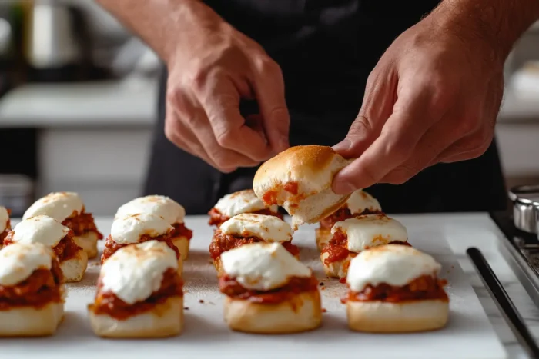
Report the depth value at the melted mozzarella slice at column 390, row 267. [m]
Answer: 0.657 meters
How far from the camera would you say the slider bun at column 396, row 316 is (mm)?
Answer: 655 millimeters
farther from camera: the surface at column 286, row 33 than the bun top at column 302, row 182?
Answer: yes
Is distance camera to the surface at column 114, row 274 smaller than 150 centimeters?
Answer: yes
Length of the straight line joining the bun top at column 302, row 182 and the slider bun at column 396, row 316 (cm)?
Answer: 11.3 centimeters
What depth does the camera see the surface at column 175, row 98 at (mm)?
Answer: 831 millimeters
